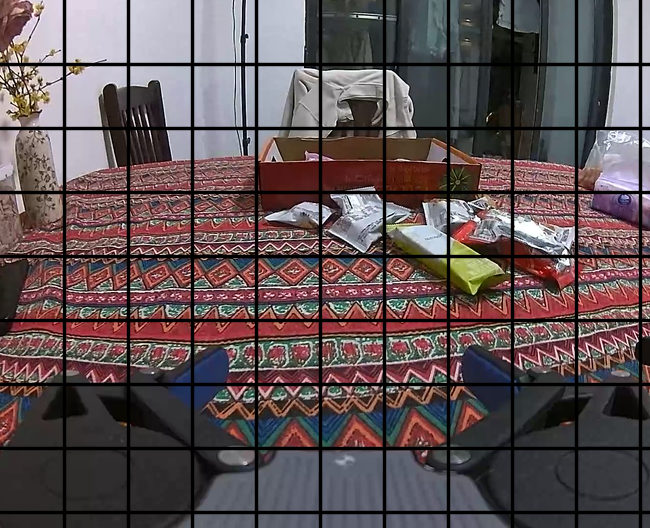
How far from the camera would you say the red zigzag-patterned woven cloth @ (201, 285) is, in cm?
Approx. 33.6 cm.
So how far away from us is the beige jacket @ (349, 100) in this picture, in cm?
Approx. 139.2 cm.
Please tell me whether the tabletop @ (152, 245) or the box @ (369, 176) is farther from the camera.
The box.
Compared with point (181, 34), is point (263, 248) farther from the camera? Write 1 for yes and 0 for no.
0
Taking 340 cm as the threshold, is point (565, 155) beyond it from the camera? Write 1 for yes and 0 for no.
0
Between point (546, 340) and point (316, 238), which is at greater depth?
Point (316, 238).
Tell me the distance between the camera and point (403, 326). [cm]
Approx. 28.1 cm.
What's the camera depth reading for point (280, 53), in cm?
Approx. 182.2 cm.
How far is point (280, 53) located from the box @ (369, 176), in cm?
Approx. 173.3 cm.
